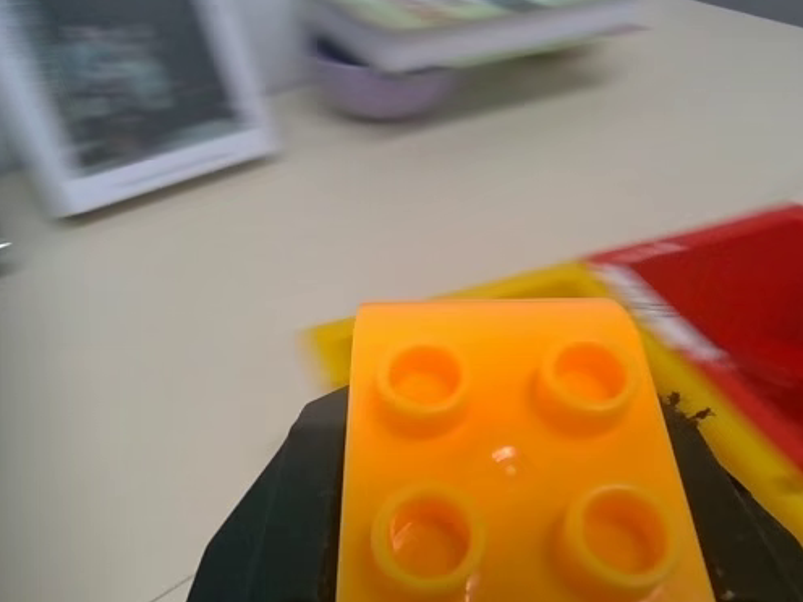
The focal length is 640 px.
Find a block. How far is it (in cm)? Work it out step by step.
Location: (520, 552)
Edges: (343, 499), (683, 494)
Size in pixels = √((683 − 343)² + (499 − 494)²) = 340 px
Real size ≈ 3.4 cm
Depth = focal length × real size ÷ size in pixels = 640 × 3.4 ÷ 340 = 6.4 cm
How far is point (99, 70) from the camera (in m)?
0.43
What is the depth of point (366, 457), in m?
0.07
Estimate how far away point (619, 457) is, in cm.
6.6
